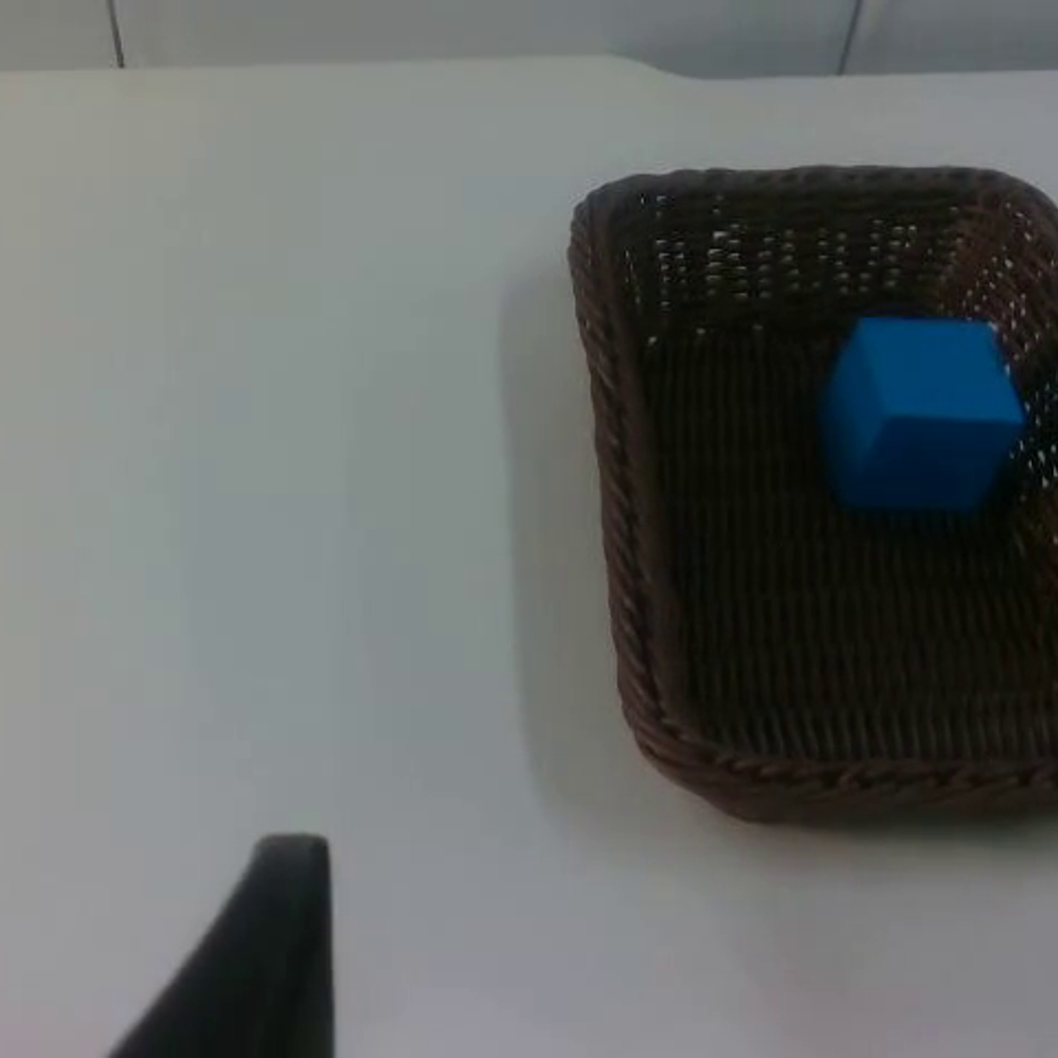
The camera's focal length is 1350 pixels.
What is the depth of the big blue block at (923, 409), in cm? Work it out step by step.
Real size ≈ 6.9 cm
Edges: (920, 511), (926, 321)
Size in the image = √((926 - 920)² + (511 - 321)²) = 190 px
Distance = focal length × real size / size in the image = 1350 × 6.9 / 190 = 49.0 cm
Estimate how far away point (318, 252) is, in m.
0.643
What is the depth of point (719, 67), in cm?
76.5
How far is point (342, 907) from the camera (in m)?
0.425
